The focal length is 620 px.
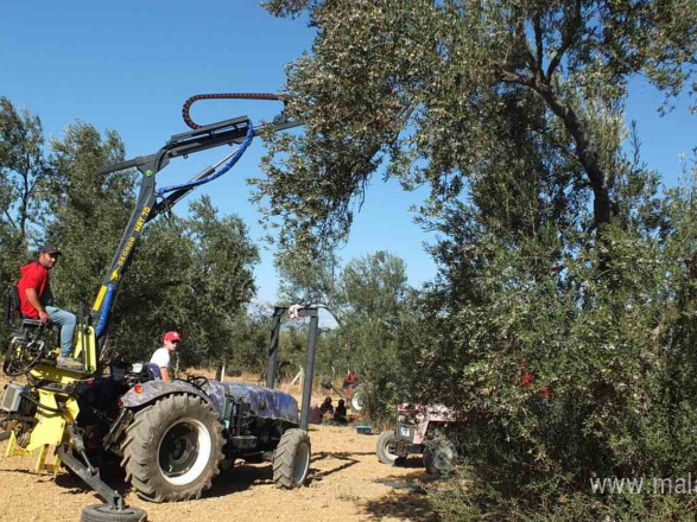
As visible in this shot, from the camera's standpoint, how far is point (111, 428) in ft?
24.0

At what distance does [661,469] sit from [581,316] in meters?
1.46

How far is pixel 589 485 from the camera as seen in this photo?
5552mm

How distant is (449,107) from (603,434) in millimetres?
3246

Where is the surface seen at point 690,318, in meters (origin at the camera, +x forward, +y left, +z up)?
(4.98, -2.82, -0.47)

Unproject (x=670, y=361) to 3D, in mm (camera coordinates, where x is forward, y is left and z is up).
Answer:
(4974, -2647, -825)

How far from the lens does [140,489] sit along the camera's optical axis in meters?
6.99

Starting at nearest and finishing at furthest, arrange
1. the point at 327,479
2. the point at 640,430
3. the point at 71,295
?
the point at 640,430 → the point at 327,479 → the point at 71,295

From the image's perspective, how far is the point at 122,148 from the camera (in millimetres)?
16257

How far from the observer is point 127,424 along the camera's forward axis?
7.37m

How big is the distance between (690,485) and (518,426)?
144 cm

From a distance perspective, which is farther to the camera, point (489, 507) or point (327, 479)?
point (327, 479)

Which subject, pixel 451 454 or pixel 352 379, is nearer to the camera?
pixel 451 454

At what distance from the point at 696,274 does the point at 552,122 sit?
10.4 ft

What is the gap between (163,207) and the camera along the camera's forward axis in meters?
8.81

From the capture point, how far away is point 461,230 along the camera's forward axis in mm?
6929

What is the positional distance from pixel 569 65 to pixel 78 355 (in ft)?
21.0

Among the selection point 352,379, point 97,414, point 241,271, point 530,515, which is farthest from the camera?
point 352,379

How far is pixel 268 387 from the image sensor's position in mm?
9864

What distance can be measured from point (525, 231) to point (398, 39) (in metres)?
2.23

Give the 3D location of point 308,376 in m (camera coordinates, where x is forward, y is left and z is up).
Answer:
(9.06, 0.57, -1.67)

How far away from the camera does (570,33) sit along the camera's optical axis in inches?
264

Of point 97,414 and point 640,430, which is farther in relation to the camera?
point 97,414
